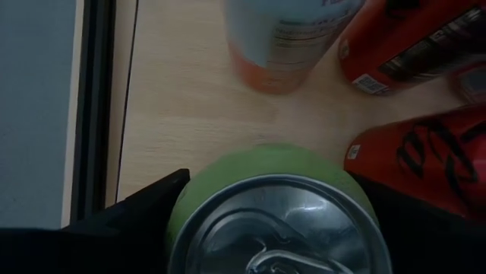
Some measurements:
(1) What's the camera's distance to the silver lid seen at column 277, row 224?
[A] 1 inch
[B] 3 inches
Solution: B
